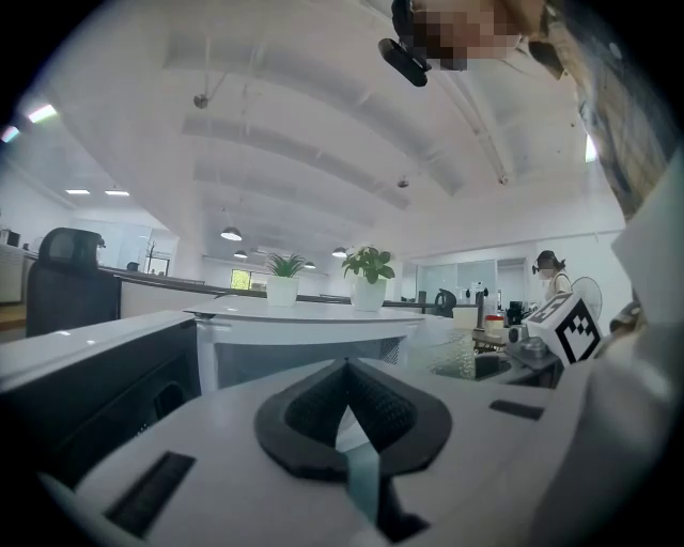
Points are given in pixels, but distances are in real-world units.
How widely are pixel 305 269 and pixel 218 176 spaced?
4.309 metres

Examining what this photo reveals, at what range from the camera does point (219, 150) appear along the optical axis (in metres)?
2.293

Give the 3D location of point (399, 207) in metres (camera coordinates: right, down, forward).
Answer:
(1.490, -1.821, 4.045)

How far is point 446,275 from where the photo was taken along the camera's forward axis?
15.389ft

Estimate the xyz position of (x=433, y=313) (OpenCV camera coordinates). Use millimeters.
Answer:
(689, 298, 1135)

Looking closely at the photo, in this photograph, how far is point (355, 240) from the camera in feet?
18.505

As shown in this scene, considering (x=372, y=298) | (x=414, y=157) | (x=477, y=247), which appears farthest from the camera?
(x=477, y=247)

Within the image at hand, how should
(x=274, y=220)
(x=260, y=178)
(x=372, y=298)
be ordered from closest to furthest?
(x=372, y=298) < (x=260, y=178) < (x=274, y=220)

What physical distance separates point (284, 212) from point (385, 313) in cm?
475.0

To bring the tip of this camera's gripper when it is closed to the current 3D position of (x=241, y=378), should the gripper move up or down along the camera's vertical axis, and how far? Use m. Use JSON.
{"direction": "down", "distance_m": 0.193}

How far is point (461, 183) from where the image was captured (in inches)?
105.47

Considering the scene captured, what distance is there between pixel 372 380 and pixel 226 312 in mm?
146

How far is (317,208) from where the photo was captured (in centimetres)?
428.0

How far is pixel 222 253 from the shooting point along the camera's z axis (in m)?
4.873

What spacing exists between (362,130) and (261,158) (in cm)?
211.1

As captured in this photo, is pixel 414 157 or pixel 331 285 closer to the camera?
pixel 414 157

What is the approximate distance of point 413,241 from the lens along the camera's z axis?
405.6 centimetres

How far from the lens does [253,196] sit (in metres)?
3.594

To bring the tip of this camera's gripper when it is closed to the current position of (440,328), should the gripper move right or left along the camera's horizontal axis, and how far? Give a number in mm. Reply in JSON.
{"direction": "right", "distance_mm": 176}

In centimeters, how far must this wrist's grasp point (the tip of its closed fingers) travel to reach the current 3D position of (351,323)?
9.5

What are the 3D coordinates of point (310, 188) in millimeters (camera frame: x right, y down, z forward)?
(-818, -2122, 3627)

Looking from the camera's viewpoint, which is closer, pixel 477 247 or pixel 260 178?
pixel 477 247

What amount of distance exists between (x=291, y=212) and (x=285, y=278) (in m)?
4.662

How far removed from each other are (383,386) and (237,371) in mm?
408

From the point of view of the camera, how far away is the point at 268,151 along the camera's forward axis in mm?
2572

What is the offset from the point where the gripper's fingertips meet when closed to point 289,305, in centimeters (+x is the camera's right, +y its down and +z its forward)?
(-9.5, -0.6, 13.7)
